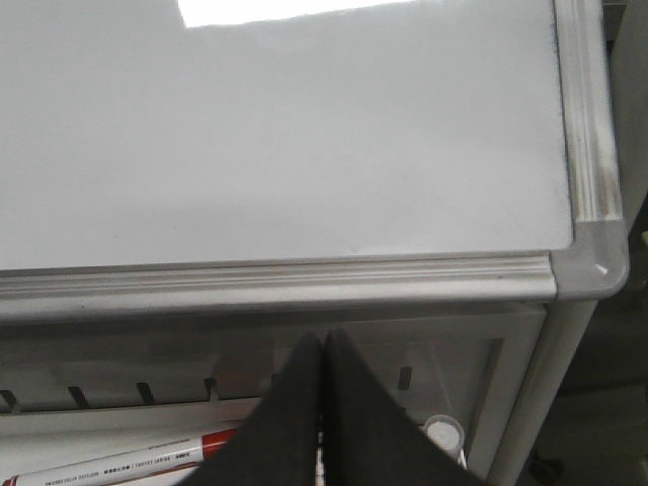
Question: What depth would a depth sensor at the camera report for the spot at pixel <329, 220>?
Answer: 20.2 cm

Question: Less than 20 cm from the camera: is that where the spot at pixel <80, 425> is?
Answer: Nope

Question: Tell me how far into the scene the spot at pixel <502, 417> sits, measured from the camera.
Answer: 32.6 cm

Question: Can you tell how far the spot at pixel <319, 195> is from the camera?
Answer: 20.3 cm

Question: What is the depth value of the spot at pixel <387, 94>?
Answer: 20.7 cm

Question: i need the depth for the spot at pixel <572, 173>
Answer: 20.4 cm

